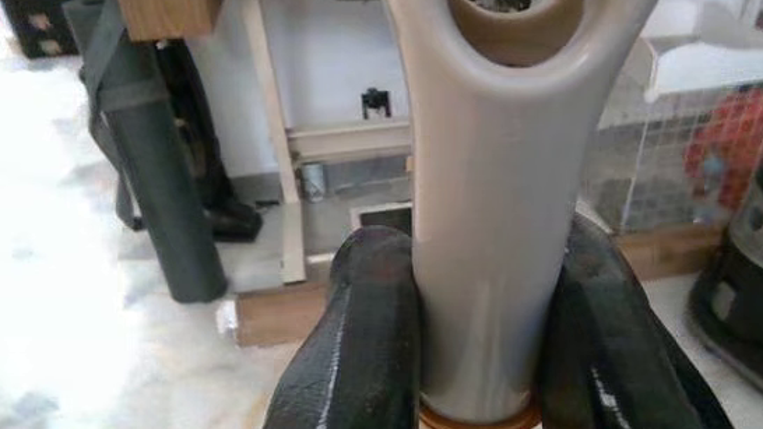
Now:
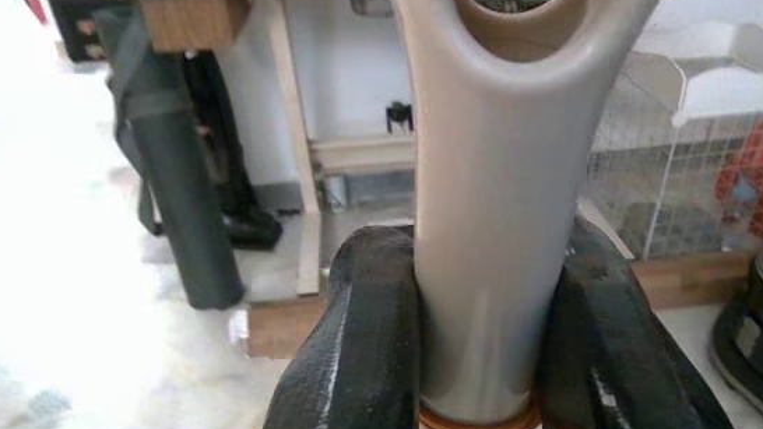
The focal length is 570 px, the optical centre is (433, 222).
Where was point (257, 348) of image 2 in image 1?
[247, 338]
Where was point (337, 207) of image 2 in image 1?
[316, 196]
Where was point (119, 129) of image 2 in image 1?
[94, 122]
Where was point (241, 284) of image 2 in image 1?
[224, 276]
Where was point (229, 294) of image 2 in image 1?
[214, 286]
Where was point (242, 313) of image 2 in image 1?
[230, 304]
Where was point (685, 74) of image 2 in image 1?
[655, 52]
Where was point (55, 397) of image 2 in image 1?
[41, 398]
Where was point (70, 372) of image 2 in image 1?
[54, 372]
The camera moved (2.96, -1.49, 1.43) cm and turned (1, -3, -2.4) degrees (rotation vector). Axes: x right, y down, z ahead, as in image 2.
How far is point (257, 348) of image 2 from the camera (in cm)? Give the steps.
Same point in image 1: (247, 338)
Lens distortion: small
With the camera's turn undone = (247, 338) rotated by (-1, 3, 2.4) degrees = (274, 339)
Parallax in x = 274 - 257 = 17 px
Pixels from centre = 274 - 433 = -159 px
Depth = (focal length × move right - pixels from centre × move ahead) / parallax = (570 × 2.96 - (-159) × 1.43) / 17 = (1687.2 - (-227.37)) / 17 = 1914.57 / 17 = 112.6 cm
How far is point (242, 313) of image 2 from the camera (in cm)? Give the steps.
Same point in image 1: (230, 304)
Lens distortion: small
With the camera's turn undone = (230, 304) rotated by (-1, 3, 2.4) degrees = (259, 305)
Parallax in x = 259 - 242 = 17 px
Pixels from centre = 259 - 433 = -174 px
Depth = (focal length × move right - pixels from centre × move ahead) / parallax = (570 × 2.96 - (-174) × 1.43) / 17 = (1687.2 - (-248.82)) / 17 = 1936.02 / 17 = 113.9 cm
